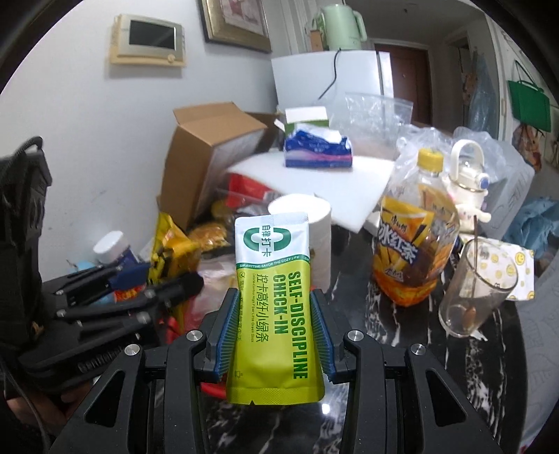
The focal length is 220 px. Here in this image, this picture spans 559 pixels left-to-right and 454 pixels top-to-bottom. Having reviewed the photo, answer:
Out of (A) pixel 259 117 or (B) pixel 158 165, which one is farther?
(A) pixel 259 117

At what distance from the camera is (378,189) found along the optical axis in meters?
0.355

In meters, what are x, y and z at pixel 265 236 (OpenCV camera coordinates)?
(-0.006, -0.001, 0.144)

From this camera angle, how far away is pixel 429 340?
0.198 metres

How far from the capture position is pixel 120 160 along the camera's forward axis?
0.348 metres

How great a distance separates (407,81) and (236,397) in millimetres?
3895

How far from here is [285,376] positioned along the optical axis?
9.4 centimetres

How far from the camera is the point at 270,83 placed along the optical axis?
0.873 meters

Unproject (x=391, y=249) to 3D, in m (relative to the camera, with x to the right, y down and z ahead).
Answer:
(0.140, 0.013, 0.232)

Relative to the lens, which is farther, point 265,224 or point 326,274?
point 326,274

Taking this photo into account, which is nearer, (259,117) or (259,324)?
(259,324)

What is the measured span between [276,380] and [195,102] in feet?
2.178

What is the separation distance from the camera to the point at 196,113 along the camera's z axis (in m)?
0.357

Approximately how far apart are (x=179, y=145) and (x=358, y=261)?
37.2cm

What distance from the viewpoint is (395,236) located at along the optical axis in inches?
8.62

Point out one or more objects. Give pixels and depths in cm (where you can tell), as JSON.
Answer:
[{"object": "red bowl", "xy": [213, 390], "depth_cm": 15.3}, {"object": "yellow snack packet", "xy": [171, 244]}, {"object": "green stick pouch", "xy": [273, 280], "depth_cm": 12.7}]

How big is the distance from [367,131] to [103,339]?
0.587 meters

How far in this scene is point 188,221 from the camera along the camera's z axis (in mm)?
449
